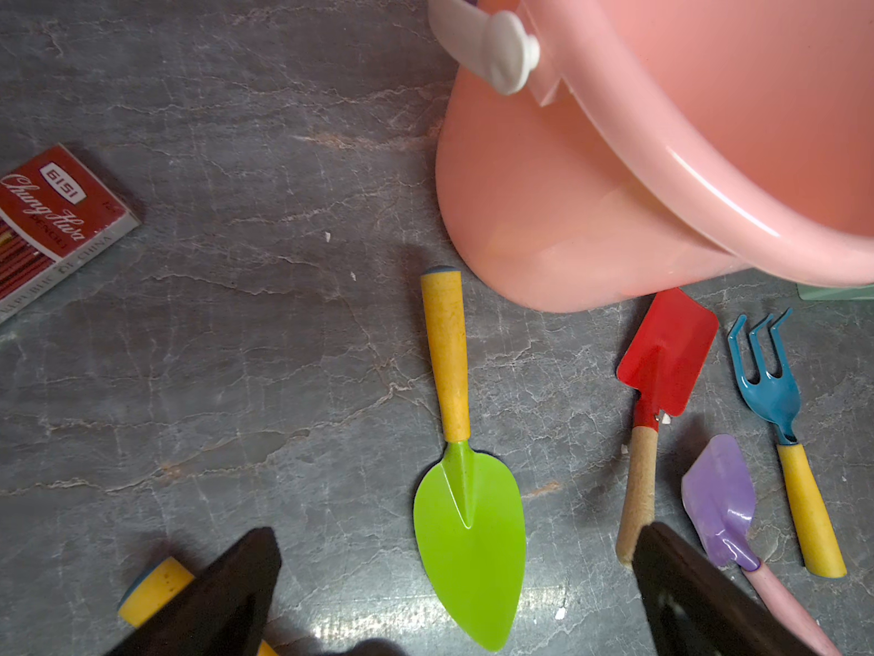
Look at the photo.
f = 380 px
To move the blue fork at (774, 397) to the centre of the picture, should it be slid left or right? -> left
Reading the image from its right edge, does the blue fork at (774, 397) come later than the green trowel at (467, 506)? -> no
